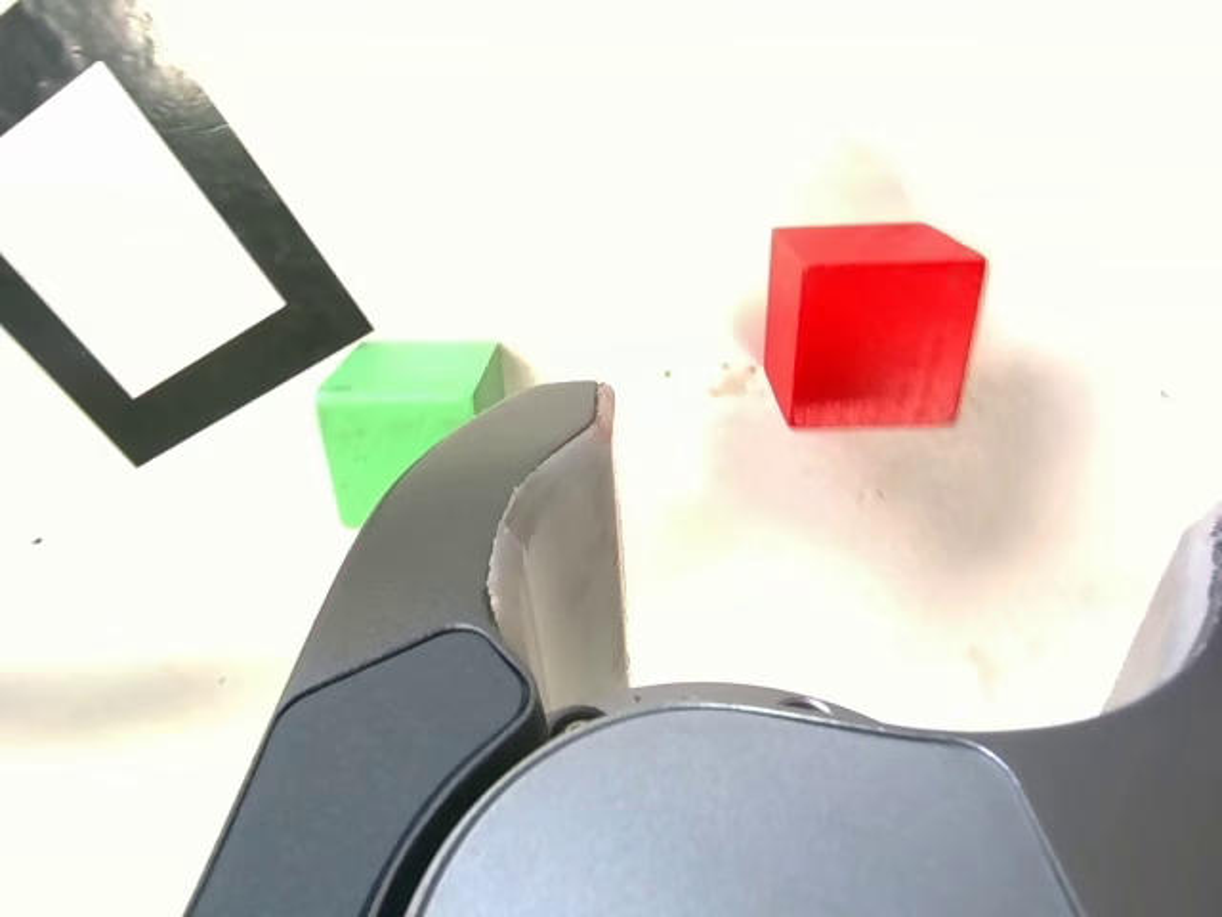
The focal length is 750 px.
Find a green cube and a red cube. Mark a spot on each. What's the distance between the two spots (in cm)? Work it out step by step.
Green cube: pixel (396, 396), depth ~ 18.1 cm
Red cube: pixel (871, 304), depth ~ 16.5 cm
Offset in the image plane ~ 11.2 cm
Depth offset = 18.1 - 16.5 = 1.6 cm
Total distance = sqrt(offset in the image plane**2 + depth offset**2) = sqrt(11.2**2 + 1.6**2) = 11.3 cm
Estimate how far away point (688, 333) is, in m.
0.211
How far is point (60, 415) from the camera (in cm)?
23.0
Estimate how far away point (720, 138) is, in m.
0.187
